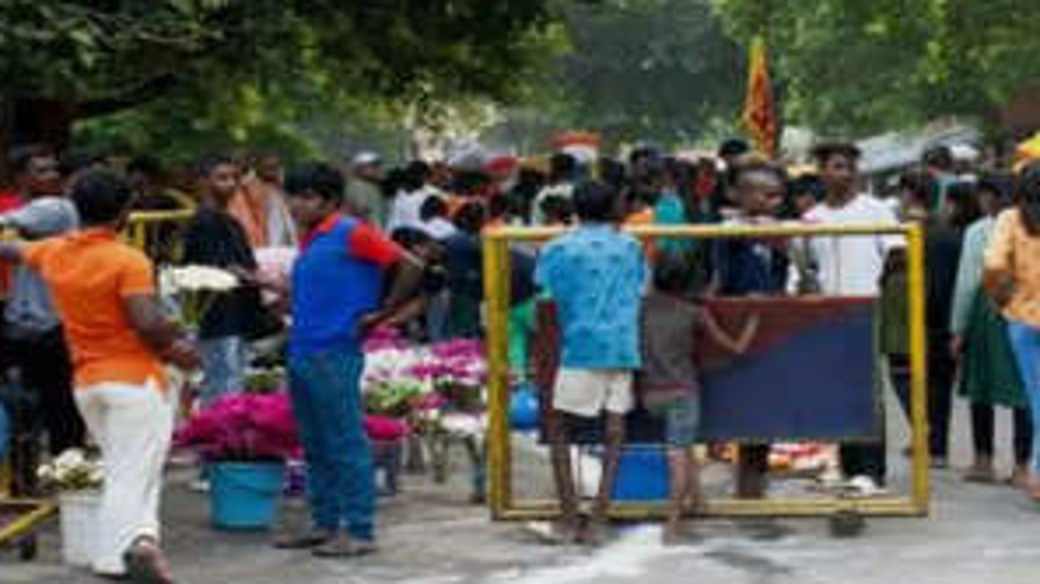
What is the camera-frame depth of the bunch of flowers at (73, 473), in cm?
999.6
